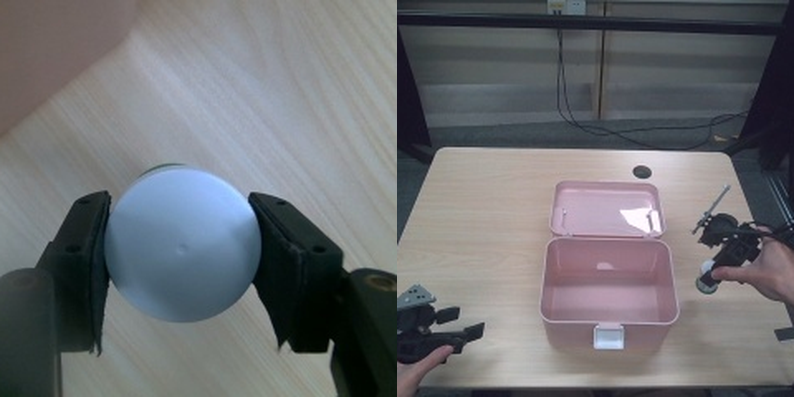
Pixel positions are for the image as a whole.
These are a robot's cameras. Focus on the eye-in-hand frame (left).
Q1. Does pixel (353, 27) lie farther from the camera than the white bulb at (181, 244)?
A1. Yes

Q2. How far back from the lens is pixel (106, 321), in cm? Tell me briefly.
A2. The distance from the camera to pixel (106, 321) is 21.5 cm.

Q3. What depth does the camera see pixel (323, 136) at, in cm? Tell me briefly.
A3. Pixel (323, 136) appears at a camera distance of 21.4 cm.

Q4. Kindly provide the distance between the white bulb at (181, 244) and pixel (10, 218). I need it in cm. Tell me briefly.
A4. Measured point to point, the white bulb at (181, 244) and pixel (10, 218) are 15.2 cm apart.

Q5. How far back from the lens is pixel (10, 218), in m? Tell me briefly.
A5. In camera coordinates, pixel (10, 218) has a depth of 0.197 m.

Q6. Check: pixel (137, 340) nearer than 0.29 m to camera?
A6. Yes

